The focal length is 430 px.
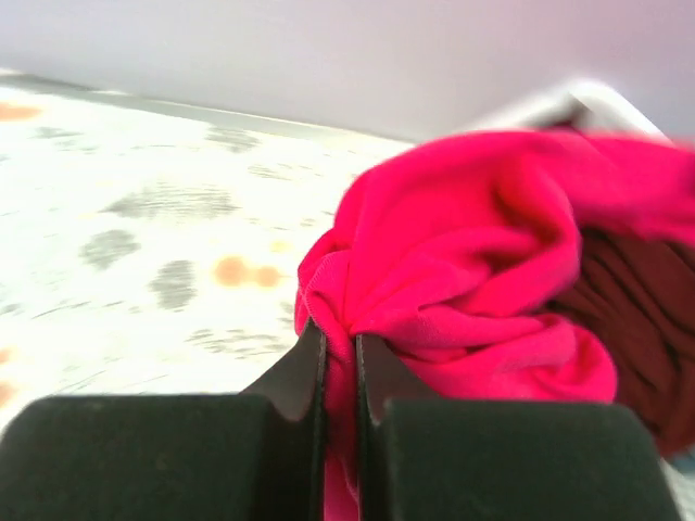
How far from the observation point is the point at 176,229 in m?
0.47

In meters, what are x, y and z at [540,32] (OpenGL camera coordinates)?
(0.166, 0.201, -0.364)

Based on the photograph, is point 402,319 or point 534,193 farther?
point 534,193

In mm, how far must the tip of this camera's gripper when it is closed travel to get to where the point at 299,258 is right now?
314

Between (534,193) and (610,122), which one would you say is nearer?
(534,193)

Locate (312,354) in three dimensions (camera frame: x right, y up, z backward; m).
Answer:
(-0.009, -0.021, -0.102)

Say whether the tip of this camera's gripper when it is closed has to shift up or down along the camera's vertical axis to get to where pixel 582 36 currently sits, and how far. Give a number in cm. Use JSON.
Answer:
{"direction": "up", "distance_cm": 21.4}

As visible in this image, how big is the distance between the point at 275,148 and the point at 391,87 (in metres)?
0.15

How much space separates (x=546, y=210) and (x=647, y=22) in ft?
0.96

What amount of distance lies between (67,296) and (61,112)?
255mm

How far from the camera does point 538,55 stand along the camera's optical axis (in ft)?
1.26

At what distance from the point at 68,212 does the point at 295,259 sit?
0.27 meters

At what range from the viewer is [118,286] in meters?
0.45

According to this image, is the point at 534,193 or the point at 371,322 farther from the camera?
the point at 534,193

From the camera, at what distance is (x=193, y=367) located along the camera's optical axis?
417mm

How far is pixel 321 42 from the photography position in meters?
0.43

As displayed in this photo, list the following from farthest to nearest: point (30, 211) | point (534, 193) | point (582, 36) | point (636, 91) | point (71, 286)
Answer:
point (30, 211)
point (71, 286)
point (636, 91)
point (582, 36)
point (534, 193)

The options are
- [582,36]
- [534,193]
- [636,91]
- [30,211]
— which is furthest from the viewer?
[30,211]

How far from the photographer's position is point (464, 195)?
17.1 centimetres

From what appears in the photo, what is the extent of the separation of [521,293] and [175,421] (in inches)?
5.63

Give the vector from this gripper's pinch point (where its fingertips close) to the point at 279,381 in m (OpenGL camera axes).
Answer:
(-0.012, -0.004, 0.064)

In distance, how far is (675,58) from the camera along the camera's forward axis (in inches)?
14.09

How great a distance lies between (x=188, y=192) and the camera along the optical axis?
0.49 meters

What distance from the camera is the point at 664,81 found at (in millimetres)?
380

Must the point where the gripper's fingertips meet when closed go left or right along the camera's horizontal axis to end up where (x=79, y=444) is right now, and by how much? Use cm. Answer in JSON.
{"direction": "left", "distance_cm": 1.9}

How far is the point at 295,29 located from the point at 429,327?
39.0 centimetres

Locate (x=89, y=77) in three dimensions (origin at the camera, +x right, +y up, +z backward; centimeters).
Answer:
(-34.1, 24.8, -55.7)
